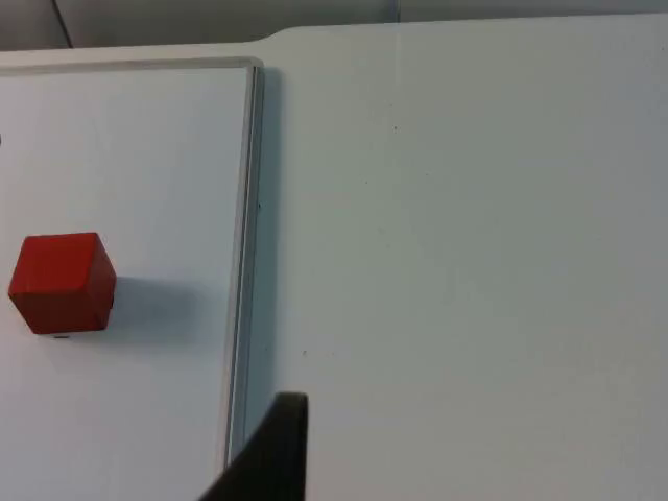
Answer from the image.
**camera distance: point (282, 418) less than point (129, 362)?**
Yes.

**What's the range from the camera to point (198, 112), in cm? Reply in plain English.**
61.5 cm or so.

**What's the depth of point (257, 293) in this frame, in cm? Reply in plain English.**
Its depth is about 47.8 cm.

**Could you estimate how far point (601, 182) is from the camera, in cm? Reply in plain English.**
I'd say 54.5 cm.

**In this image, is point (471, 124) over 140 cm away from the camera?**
No.

